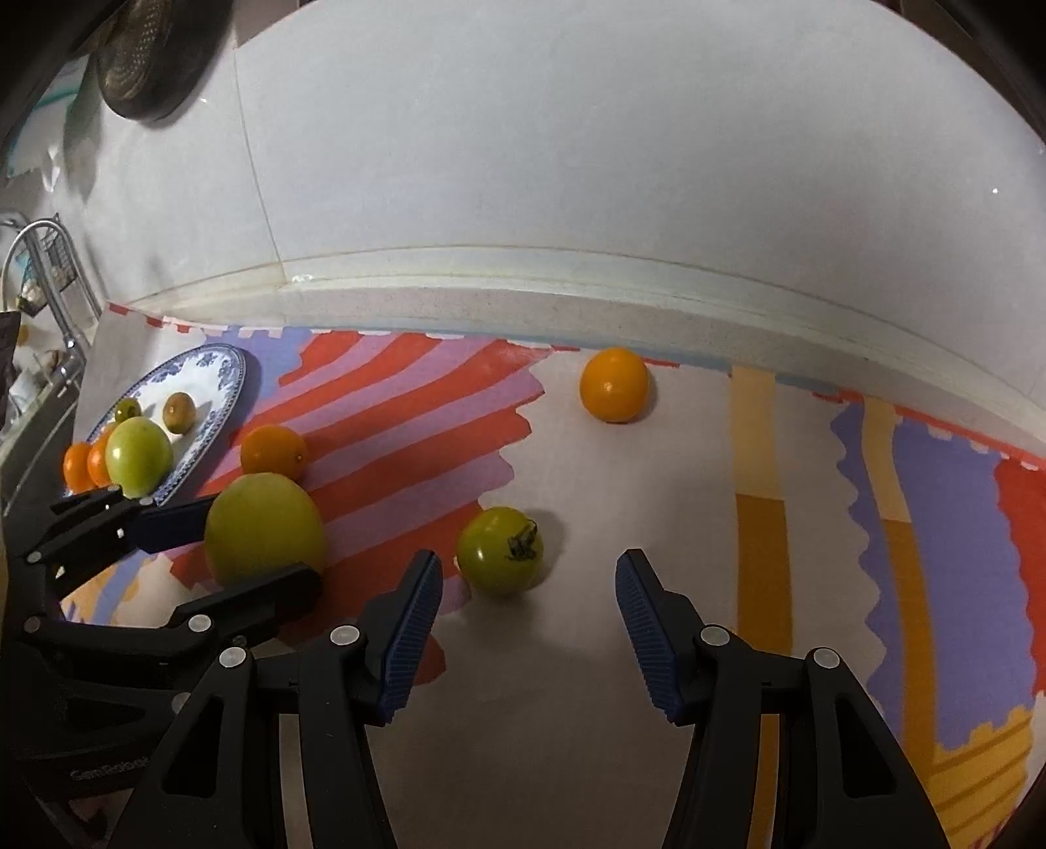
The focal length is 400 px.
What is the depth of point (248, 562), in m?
0.105
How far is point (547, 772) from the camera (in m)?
0.093
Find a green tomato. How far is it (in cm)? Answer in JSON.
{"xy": [499, 546], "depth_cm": 12.3}
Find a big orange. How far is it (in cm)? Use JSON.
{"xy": [615, 381], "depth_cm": 17.3}
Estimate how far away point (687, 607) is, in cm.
8.5
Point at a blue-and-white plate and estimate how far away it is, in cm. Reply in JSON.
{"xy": [208, 373], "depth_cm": 24.1}
